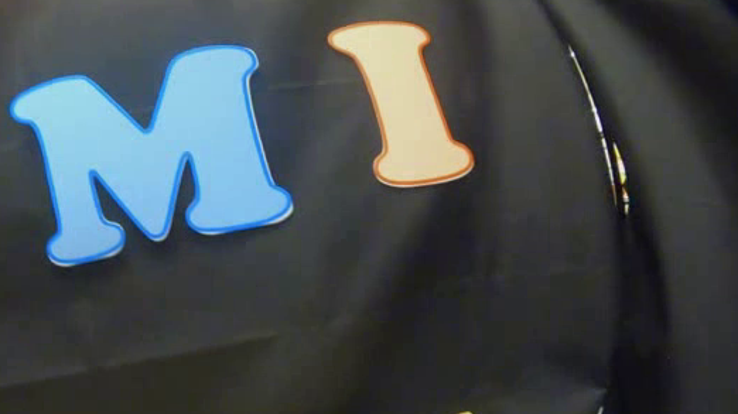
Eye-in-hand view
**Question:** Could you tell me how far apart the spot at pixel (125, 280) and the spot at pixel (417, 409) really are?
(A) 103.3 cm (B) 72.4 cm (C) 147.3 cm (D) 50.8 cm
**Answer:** (D)

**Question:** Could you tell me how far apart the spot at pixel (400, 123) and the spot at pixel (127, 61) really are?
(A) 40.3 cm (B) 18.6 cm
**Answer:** (A)

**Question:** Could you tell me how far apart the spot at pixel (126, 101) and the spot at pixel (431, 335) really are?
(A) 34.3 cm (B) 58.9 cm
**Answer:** (B)

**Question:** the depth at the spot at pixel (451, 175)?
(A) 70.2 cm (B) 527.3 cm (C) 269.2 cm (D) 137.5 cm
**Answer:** (A)

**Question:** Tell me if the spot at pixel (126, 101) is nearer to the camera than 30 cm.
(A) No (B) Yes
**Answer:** (A)

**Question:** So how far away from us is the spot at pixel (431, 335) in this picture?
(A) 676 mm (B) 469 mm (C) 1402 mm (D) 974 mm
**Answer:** (A)

